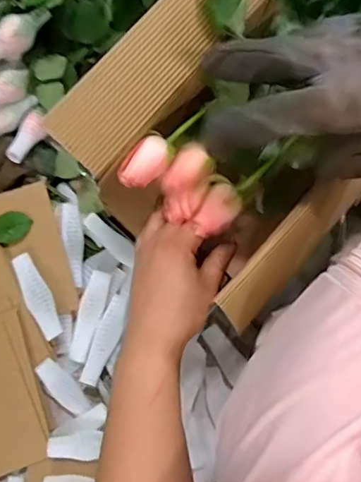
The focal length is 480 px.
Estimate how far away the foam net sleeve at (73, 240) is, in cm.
51.9
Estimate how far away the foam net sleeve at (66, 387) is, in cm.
48.6
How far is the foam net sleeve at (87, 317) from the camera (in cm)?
50.1
